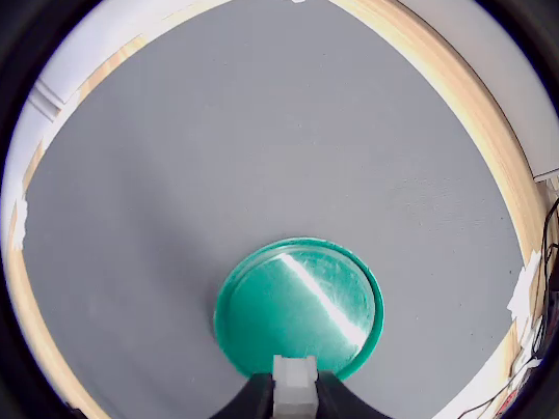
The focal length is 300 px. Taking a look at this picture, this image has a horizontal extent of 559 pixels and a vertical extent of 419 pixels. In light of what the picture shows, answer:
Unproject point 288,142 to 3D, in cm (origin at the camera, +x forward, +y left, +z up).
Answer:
(15.7, -0.5, 3.6)

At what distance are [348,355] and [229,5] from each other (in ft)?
0.901

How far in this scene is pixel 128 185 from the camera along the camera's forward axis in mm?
150

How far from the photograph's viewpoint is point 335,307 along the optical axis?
0.140m

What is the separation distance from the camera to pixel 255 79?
6.43 inches

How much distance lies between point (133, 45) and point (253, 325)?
0.241m

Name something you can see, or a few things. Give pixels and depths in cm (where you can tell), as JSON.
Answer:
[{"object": "white terminal", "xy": [294, 399]}, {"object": "green lid", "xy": [298, 310], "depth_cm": 14.0}]

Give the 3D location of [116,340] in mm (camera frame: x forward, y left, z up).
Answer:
(134, 105, -82)

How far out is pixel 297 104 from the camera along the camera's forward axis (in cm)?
16.1

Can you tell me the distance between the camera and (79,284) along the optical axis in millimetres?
139

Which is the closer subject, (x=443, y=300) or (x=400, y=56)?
(x=443, y=300)

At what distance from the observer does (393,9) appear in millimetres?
187

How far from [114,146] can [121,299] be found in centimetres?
9.6

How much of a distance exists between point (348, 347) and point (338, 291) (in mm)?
33

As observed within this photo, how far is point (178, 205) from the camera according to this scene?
0.149 metres

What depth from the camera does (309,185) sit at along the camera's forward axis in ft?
0.503

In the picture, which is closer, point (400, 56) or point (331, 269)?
point (331, 269)
